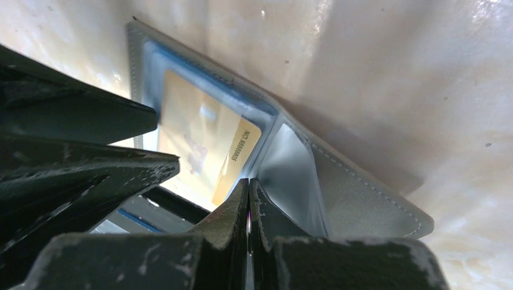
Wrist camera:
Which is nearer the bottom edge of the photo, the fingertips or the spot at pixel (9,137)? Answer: the fingertips
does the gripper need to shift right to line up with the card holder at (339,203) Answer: yes
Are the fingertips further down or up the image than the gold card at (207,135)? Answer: down
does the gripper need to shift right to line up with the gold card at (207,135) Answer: no
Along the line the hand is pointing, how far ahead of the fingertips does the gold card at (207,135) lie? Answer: 13 millimeters
